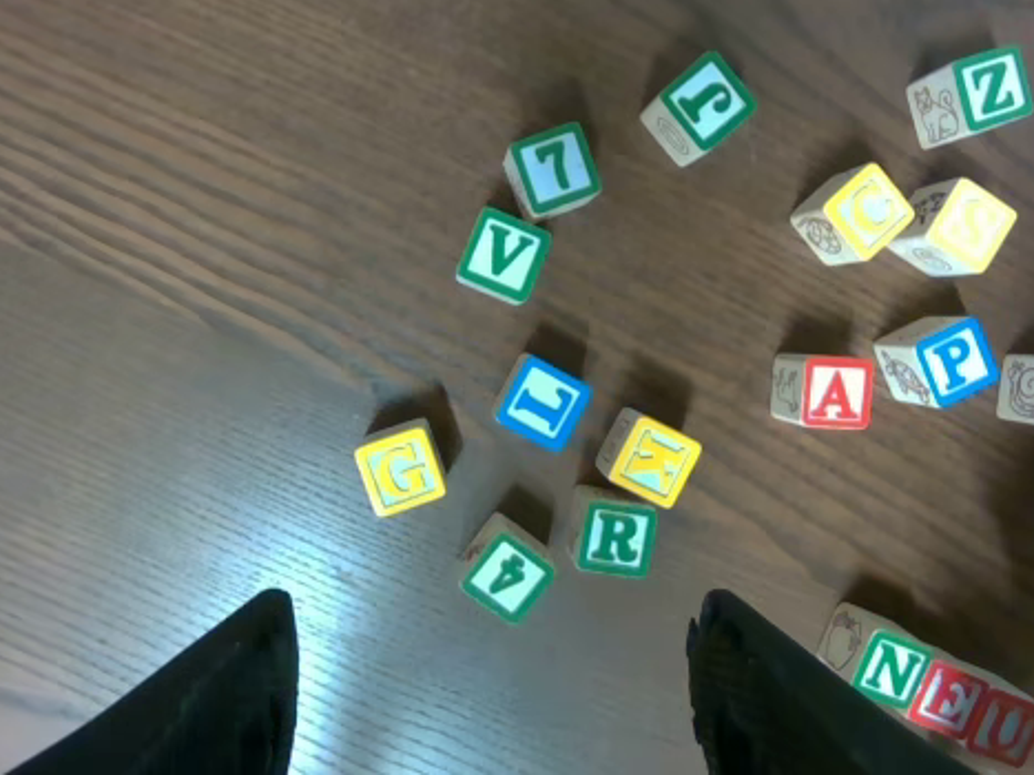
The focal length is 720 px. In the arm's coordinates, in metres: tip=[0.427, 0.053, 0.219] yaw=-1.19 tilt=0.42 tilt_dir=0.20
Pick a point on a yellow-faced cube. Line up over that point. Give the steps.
Yellow-faced cube: at (397, 455)
Spot straight below the gripper: (444, 428)
Error right in the image ≈ -0.020 m
Error up in the image ≈ -0.007 m
Image right, in the arm's axes = (cos(yaw), sin(yaw)) = (cos(-1.19), sin(-1.19)) = (0.372, -0.928)
Image up, in the arm's axes = (-sin(yaw), cos(yaw)) = (0.928, 0.372)
Move = error right × image right + error up × image up = -0.020 × (0.372, -0.928) + (-0.007) × (0.928, 0.372) = (-0.014, 0.016) m
Target = tip + move = (0.427, 0.053) + (-0.014, 0.016) = (0.413, 0.069) m
Distance to move = √((-0.014)² + 0.016²) = 0.021 m
Lined up to begin with (within 0.02 m)? 0.021 ≥ 0.02, so no
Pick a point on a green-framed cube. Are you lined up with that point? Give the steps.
Green-framed cube: at (550, 164)
Spot straight below the gripper: (444, 428)
Error right in the image ≈ 0.039 m
Error up in the image ≈ 0.109 m
Image right, in the arm's axes = (cos(yaw), sin(yaw)) = (cos(-1.19), sin(-1.19)) = (0.372, -0.928)
Image up, in the arm's axes = (-sin(yaw), cos(yaw)) = (0.928, 0.372)
Move = error right × image right + error up × image up = 0.039 × (0.372, -0.928) + 0.109 × (0.928, 0.372) = (0.116, 0.004) m
Target = tip + move = (0.427, 0.053) + (0.116, 0.004) = (0.543, 0.057) m
Distance to move = √(0.116² + 0.004²) = 0.116 m
Lined up (within 0.02 m)? 0.116 ≥ 0.02, so no
